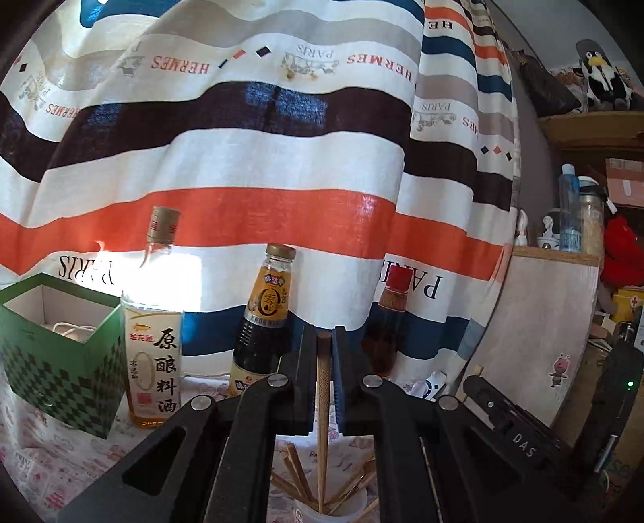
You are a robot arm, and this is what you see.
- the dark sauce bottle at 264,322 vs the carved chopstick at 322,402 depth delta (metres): 0.139
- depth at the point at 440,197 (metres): 0.322
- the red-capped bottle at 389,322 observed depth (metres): 0.348
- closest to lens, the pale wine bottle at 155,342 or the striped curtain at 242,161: pale wine bottle
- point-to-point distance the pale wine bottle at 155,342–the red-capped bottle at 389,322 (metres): 0.303
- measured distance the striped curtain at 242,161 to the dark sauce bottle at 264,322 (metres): 0.177
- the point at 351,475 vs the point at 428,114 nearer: point at 351,475
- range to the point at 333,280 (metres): 0.247
